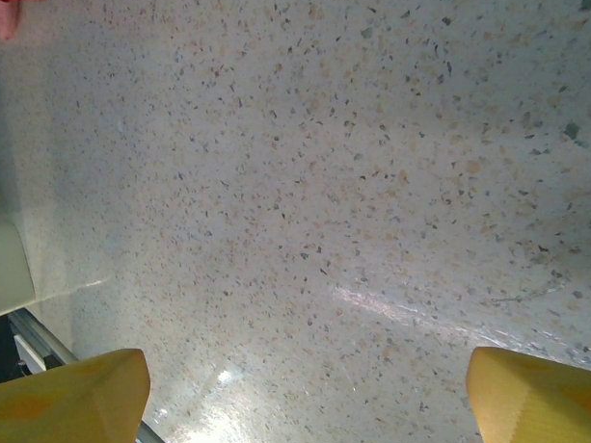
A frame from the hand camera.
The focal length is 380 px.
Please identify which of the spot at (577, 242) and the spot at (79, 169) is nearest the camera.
the spot at (577, 242)
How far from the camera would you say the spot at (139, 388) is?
0.090 m
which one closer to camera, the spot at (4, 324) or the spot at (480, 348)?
the spot at (480, 348)
